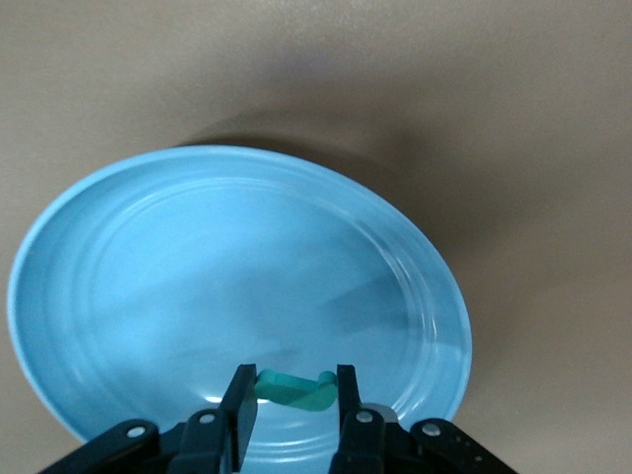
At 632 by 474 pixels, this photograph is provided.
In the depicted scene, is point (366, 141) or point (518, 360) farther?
point (518, 360)

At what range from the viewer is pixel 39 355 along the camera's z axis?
169 mm

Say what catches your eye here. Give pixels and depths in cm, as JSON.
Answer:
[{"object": "small teal foam hooked letter", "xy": [296, 390], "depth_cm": 14.9}, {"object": "sky-blue plate", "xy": [197, 285], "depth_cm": 17.2}]

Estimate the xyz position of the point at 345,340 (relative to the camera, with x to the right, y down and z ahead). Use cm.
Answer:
(1.2, 4.7, 18.2)

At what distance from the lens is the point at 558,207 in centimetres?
15.9

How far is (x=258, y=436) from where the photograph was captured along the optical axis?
20.9 cm

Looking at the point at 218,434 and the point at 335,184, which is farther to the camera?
the point at 335,184

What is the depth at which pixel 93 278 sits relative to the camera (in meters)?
0.167

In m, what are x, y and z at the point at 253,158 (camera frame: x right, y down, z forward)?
(-0.022, -0.028, 0.128)

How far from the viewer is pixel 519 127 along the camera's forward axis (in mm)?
146

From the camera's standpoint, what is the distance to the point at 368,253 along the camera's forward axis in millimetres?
160

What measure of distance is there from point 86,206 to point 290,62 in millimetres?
94

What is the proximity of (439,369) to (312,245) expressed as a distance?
8.2cm

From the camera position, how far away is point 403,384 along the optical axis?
0.611ft

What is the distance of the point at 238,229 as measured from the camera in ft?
0.525

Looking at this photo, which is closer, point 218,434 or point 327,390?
point 218,434

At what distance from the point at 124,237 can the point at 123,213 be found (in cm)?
1.2

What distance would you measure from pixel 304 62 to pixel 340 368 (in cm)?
11.8
